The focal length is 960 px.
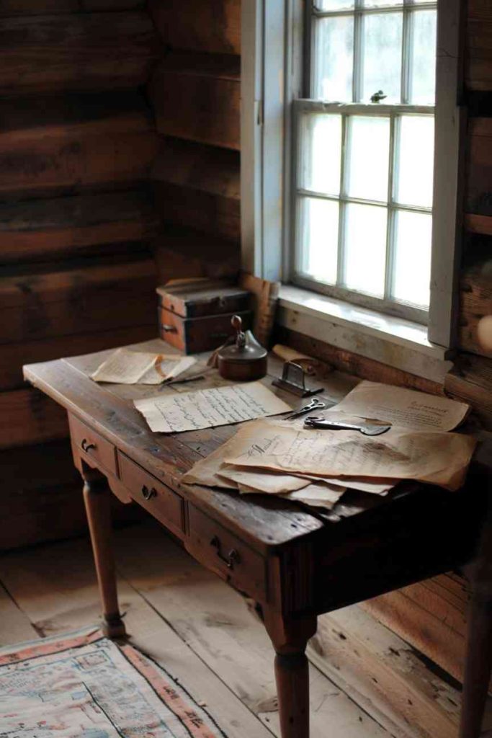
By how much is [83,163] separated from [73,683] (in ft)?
6.20

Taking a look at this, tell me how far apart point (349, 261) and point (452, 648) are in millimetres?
1163

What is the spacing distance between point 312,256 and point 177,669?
1.36 meters

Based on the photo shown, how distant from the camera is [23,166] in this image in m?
3.56

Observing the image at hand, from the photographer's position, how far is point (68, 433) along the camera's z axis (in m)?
3.79

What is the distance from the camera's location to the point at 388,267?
2.72 meters

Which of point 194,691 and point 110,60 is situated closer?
point 194,691

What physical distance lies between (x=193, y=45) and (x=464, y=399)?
69.0 inches

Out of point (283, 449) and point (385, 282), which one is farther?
point (385, 282)

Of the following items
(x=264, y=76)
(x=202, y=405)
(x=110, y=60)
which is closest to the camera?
(x=202, y=405)

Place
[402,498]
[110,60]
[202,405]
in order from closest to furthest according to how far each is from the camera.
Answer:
[402,498] → [202,405] → [110,60]

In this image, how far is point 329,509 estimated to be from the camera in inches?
75.2

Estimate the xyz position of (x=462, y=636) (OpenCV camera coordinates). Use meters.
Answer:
(0.60, 0.74, 2.65)

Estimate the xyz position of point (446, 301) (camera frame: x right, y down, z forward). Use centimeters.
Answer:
(50, -17, 239)

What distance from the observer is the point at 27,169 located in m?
3.57

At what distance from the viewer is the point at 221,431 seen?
2367mm

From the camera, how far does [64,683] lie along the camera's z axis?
2898mm

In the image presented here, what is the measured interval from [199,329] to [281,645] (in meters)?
1.25

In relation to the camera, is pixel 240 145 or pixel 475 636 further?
pixel 240 145

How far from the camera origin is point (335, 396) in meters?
2.58

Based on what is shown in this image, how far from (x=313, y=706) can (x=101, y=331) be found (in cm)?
171

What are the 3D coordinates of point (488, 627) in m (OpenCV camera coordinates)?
(0.56, 0.59, 2.21)

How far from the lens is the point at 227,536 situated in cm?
202
